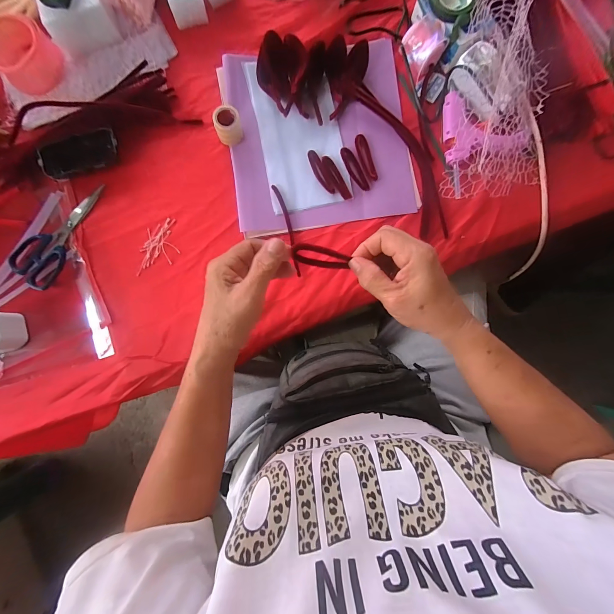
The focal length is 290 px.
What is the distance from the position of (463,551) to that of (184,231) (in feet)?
1.516

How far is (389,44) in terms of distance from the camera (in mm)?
435

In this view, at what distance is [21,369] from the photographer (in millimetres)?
432

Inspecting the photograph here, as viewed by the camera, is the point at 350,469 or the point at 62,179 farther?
the point at 62,179

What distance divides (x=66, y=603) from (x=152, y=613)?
0.085 m

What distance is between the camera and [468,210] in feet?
1.380

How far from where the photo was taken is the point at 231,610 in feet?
0.530

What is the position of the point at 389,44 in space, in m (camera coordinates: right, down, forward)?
(0.124, -0.395, 0.435)

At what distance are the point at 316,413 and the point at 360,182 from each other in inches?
13.01

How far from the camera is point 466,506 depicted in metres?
0.206

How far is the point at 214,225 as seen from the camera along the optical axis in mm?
436

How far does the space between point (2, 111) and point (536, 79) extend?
78.1cm

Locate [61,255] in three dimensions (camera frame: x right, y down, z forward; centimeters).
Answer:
(-36.1, -7.5, 42.4)

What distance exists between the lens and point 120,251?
1.379ft

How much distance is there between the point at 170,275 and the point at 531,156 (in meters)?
0.543

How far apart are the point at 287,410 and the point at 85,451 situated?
946 millimetres

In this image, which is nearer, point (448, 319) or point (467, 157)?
point (448, 319)

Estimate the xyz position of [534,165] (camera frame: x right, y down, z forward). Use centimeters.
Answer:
(32.2, -20.1, 40.8)

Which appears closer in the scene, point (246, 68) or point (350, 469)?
point (350, 469)

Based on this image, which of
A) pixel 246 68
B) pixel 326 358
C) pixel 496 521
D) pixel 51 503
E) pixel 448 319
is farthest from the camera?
pixel 51 503

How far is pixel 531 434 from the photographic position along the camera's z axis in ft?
0.879

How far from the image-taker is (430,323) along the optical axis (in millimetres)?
258

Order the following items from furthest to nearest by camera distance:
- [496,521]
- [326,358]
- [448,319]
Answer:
[326,358] > [448,319] > [496,521]
